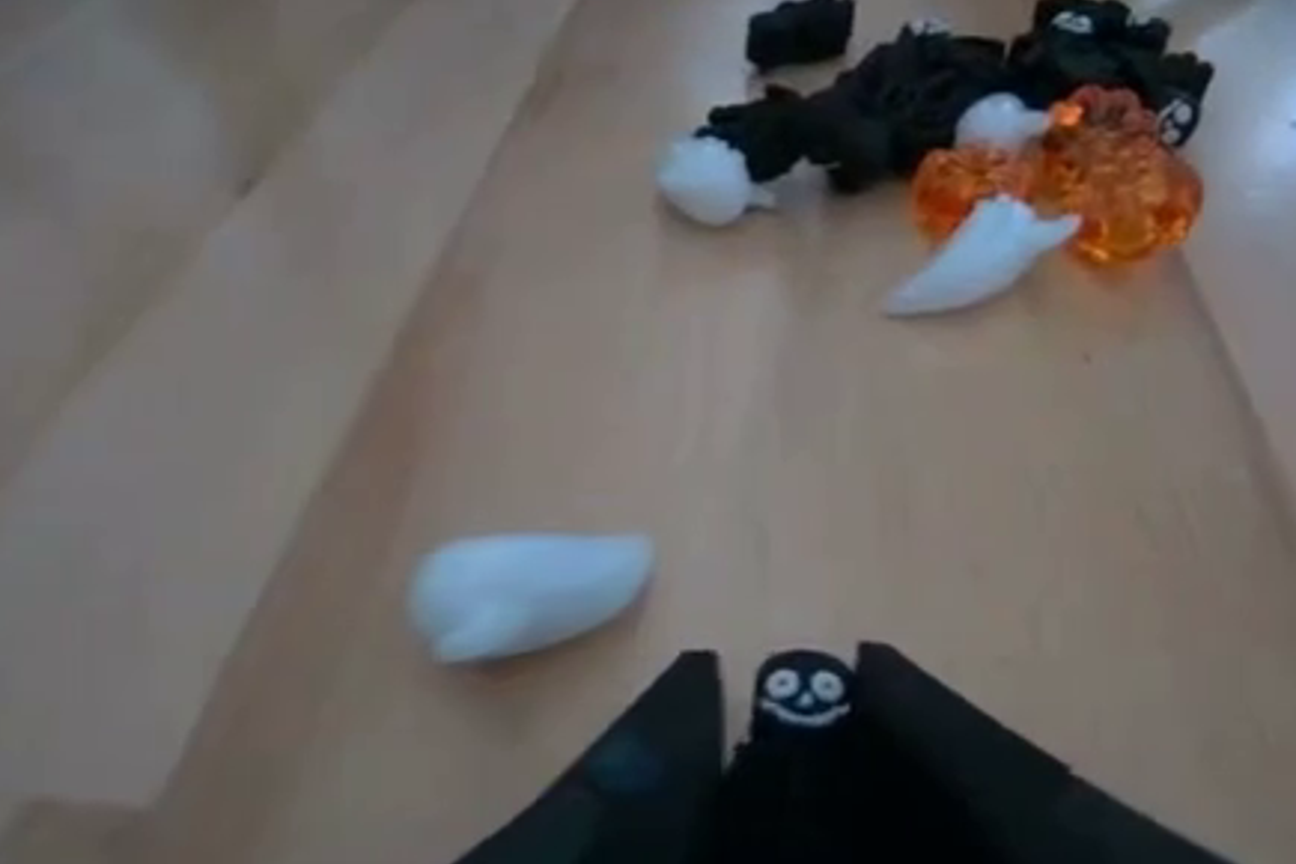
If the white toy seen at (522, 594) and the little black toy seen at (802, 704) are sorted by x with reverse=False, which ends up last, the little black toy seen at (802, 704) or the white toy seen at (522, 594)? the little black toy
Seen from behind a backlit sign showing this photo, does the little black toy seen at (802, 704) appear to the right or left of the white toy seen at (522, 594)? left
